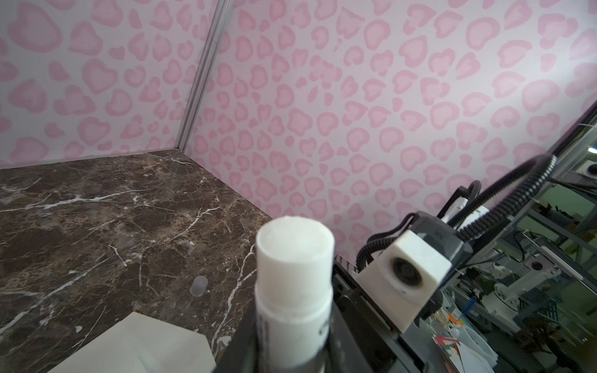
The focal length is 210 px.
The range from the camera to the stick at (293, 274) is 5.6 cm.
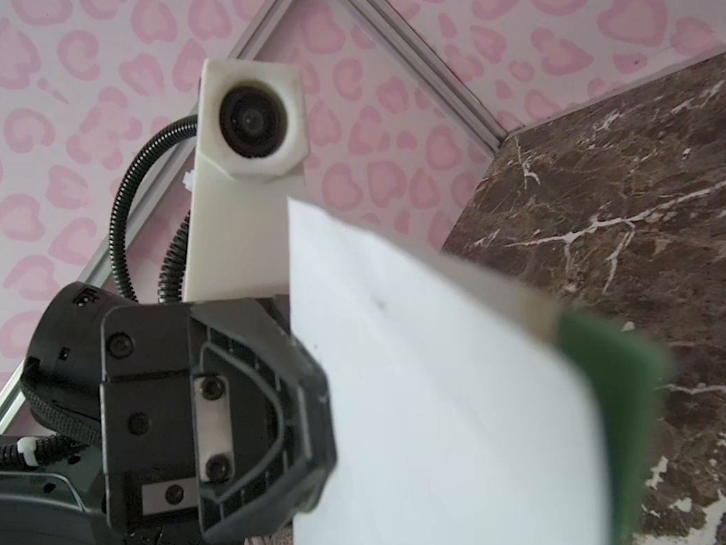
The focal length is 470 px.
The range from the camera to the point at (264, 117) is 15.9 cm.
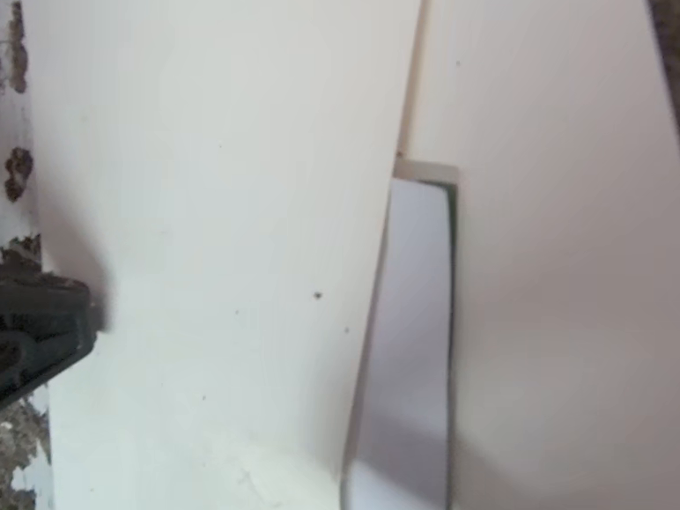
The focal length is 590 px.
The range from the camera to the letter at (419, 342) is 11.4 cm.
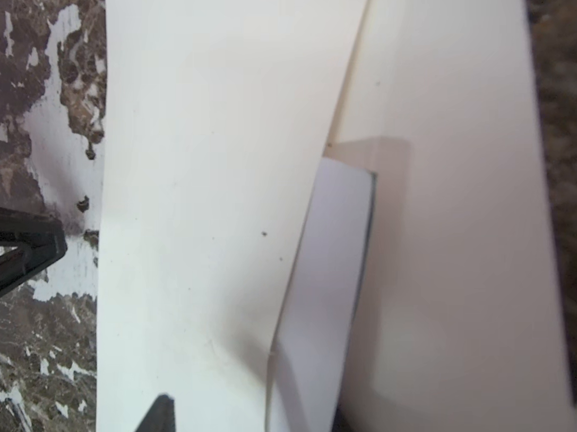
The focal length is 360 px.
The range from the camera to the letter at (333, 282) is 10.9 cm.
